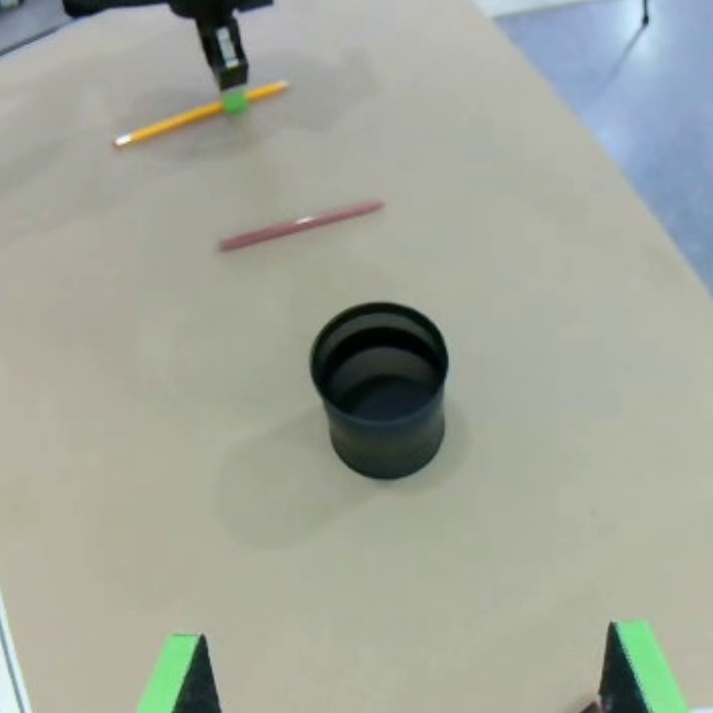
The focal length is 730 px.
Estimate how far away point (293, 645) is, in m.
0.467
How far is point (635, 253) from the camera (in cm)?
57.5
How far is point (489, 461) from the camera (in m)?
0.511
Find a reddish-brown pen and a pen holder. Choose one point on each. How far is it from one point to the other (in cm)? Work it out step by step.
Reddish-brown pen: pixel (336, 217), depth ≈ 59.9 cm
Pen holder: pixel (380, 360), depth ≈ 48.8 cm
Offset in the image plane ≈ 14.0 cm
Depth offset = 59.9 - 48.8 = 11.1 cm
Total distance = √(offset in the image plane² + depth offset²) = √(14.0² + 11.1²) = 17.9 cm
